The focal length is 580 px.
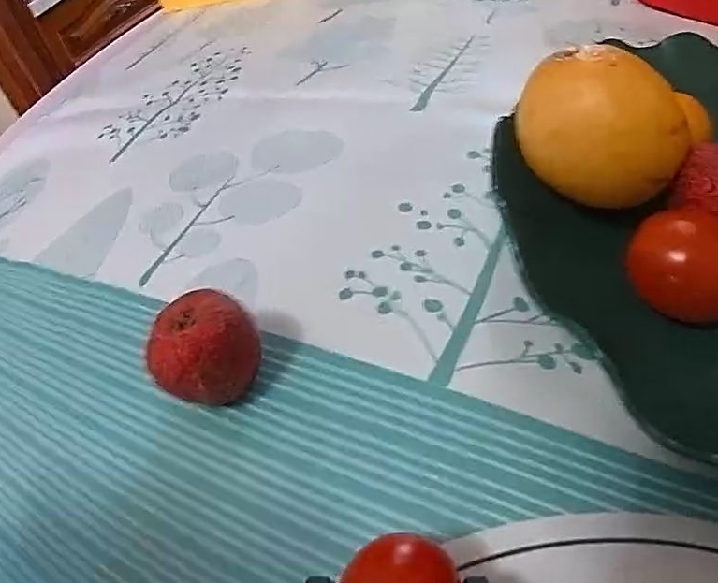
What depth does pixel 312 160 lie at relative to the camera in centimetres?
24.3

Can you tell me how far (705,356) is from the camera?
133mm

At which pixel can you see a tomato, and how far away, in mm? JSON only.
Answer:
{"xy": [689, 265], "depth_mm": 132}

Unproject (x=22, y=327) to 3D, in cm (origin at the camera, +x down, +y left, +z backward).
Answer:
(0.7, 14.9, -22.5)

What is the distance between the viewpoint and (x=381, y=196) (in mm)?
216

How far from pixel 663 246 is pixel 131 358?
172 mm

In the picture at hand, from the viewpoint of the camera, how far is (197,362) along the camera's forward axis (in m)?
0.150

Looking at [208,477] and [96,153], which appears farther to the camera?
[96,153]

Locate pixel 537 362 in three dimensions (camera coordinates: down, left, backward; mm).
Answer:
(19, -49, -153)

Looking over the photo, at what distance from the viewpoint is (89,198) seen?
11.02 inches

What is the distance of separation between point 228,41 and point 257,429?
330 mm

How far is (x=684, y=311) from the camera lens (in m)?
0.136

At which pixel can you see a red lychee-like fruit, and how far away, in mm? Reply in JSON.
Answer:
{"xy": [202, 346], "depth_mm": 151}

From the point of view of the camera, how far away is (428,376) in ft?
0.517

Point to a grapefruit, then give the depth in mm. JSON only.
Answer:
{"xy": [603, 128], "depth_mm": 145}

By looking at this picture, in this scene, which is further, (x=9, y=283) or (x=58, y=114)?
(x=58, y=114)

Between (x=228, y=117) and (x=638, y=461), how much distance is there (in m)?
0.257

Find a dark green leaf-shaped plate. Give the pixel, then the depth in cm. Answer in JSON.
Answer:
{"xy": [580, 324], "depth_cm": 12.7}

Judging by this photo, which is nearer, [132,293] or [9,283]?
[132,293]

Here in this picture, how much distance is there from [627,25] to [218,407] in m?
0.315

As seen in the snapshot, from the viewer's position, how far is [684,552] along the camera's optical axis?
10.8cm
